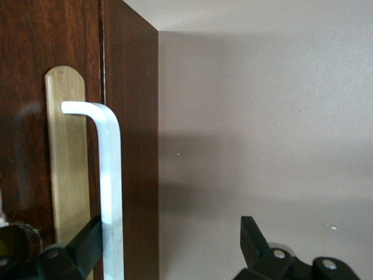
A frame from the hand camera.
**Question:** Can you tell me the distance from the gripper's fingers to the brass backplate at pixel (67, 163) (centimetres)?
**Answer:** About 9 centimetres

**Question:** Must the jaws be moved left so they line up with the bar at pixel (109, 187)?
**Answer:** Yes

